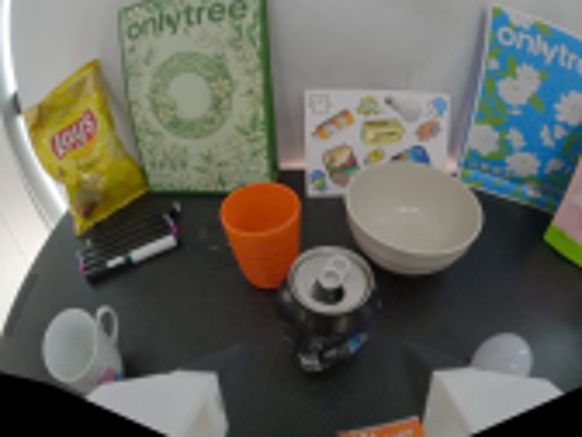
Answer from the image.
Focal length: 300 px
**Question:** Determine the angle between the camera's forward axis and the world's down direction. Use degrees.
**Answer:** 47°

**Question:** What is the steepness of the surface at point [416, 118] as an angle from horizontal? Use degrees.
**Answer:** 72°

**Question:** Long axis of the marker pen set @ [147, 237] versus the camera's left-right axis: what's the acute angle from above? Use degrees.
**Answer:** 24°

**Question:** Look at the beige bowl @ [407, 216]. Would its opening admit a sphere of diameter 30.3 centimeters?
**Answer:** No

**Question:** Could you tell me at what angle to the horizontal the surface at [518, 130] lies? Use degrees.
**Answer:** 88°

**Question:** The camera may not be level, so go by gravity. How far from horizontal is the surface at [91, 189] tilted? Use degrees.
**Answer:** 86°

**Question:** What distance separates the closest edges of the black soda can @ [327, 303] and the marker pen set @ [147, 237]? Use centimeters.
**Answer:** 19.5 centimeters

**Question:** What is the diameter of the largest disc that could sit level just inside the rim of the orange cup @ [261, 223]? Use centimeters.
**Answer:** 6.6 centimeters

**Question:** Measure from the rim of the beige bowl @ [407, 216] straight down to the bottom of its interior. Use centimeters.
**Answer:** 6.6 centimeters

